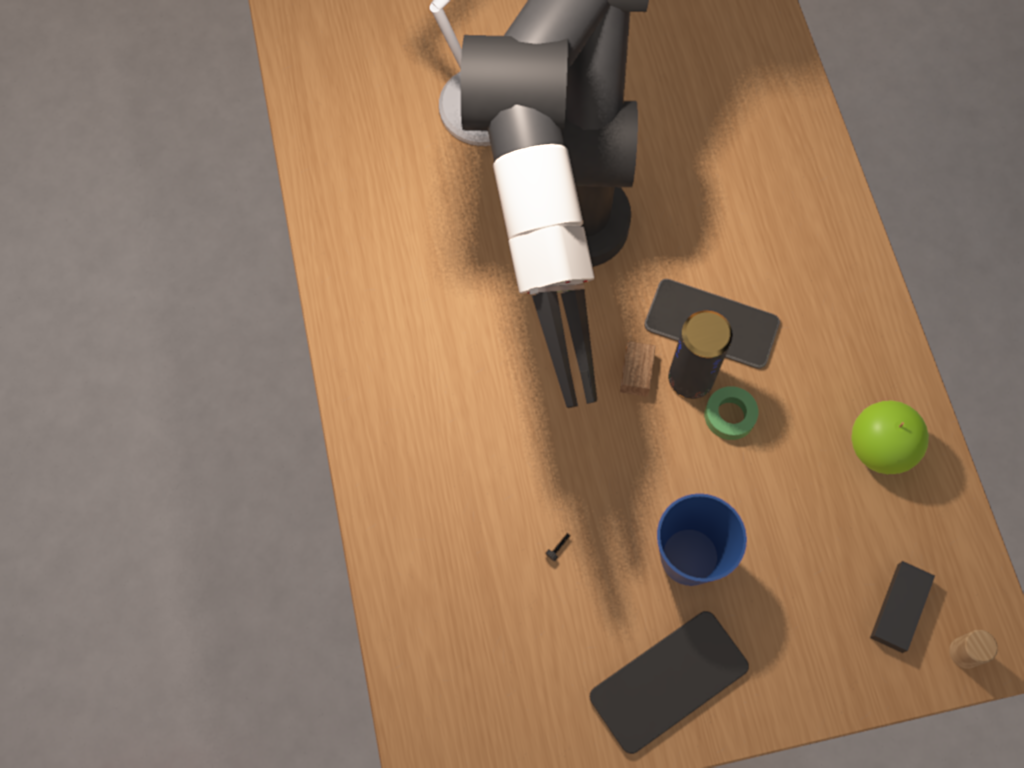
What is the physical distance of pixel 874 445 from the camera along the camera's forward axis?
49.09 inches

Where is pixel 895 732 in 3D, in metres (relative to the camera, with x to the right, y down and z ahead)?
(0.692, 0.629, 2.110)

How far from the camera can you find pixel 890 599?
4.040ft

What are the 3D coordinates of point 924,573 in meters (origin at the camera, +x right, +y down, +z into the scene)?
(0.438, 0.201, 1.241)

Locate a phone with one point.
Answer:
(741,316)

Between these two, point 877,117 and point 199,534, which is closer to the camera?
point 199,534

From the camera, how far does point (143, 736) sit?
6.951 ft

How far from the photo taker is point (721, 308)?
1.36 metres

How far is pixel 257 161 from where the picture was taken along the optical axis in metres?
2.55

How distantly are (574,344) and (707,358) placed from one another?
16.0 centimetres

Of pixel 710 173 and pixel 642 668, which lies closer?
pixel 642 668

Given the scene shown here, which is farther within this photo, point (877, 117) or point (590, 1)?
point (877, 117)

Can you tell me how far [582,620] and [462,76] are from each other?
573mm

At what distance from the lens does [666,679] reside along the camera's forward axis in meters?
1.21

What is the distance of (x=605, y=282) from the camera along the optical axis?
1.39m

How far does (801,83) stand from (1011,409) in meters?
1.14

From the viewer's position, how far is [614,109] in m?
1.20

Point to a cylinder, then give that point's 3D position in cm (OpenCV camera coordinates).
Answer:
(973, 649), at (46.7, 26.8, 118.2)

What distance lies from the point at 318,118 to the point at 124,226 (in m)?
1.18
